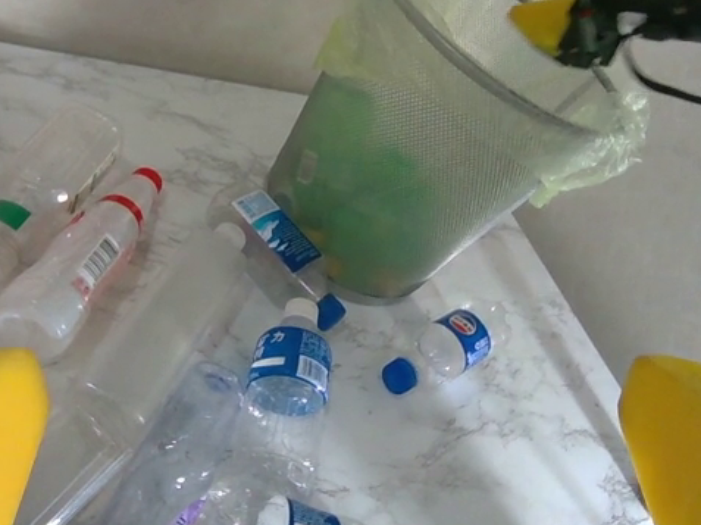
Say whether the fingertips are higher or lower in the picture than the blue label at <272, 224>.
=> Lower
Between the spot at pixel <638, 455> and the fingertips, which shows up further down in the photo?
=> The spot at pixel <638, 455>
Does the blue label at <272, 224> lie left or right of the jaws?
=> Left
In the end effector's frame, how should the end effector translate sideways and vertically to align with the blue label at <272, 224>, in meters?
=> 0.058 m to the left, then 0.207 m down
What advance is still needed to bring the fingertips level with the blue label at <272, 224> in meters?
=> 0.385 m
